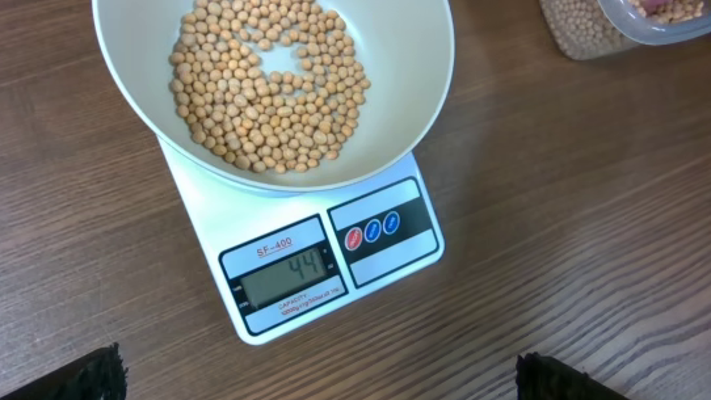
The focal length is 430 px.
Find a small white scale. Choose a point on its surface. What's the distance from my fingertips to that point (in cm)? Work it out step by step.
Where the fingertips would meet: at (327, 374), depth ≈ 9.5 cm
Small white scale: at (306, 249), depth ≈ 26.9 cm
Forward = object depth - fingertip depth = 26.9 - 9.5 = 17.4 cm
Right of the fingertips ≈ -1.5 cm
Down from the fingertips ≈ -1.7 cm
Distance = √(forward² + right² + down²) = √(17.4² + (-1.5)² + (-1.7)²) = 17.5 cm
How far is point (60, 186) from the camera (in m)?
0.255
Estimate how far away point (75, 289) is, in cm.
25.0
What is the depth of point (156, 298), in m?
0.260
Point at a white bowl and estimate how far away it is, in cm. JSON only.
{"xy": [399, 20], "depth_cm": 24.6}
